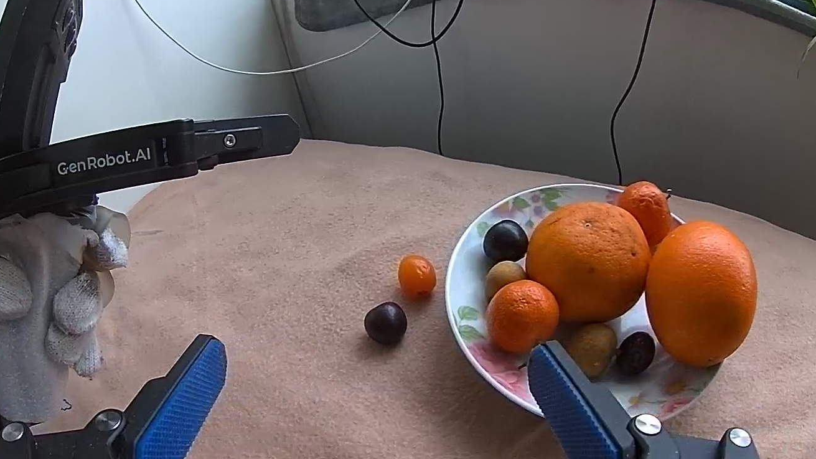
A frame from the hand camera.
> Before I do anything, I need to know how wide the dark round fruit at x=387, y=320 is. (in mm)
25 millimetres
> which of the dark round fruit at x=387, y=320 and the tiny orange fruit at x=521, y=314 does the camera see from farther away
The dark round fruit
